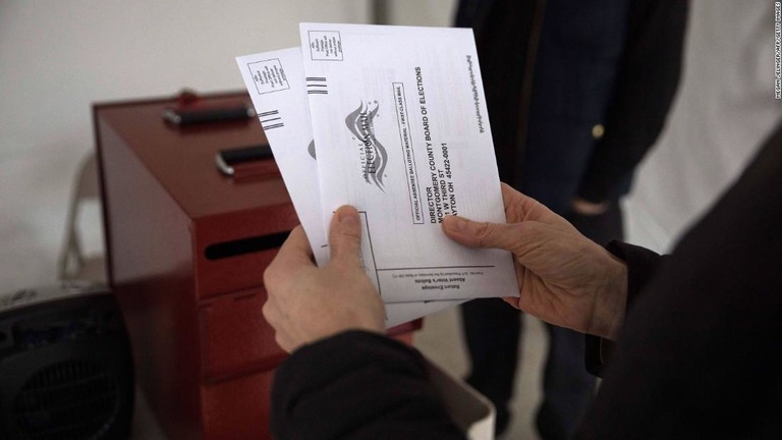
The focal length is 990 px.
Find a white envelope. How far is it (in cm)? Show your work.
Location: (299, 153)
Opposite edges: (250, 55), (393, 324)
Size in pixels = sqrt((393 - 250)**2 + (324 - 55)**2) = 305 px
Actual size ~ 24.5 cm
Depth = focal length * actual size / size in pixels = 990 * 24.5 / 305 = 79.5 cm
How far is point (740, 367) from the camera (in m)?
0.61
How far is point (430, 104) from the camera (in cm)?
82.6
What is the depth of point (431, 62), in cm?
83.4
